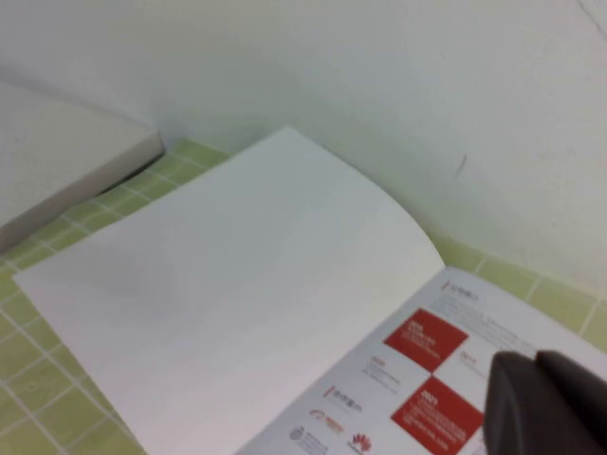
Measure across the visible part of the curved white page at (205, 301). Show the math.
True size ~ 29.2 cm
Endpoints: (98, 384), (366, 179)
Size in the image = sqrt((366 - 98)**2 + (384 - 179)**2) = 337 px
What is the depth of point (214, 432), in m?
0.403
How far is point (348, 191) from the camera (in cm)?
53.2
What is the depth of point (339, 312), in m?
0.468
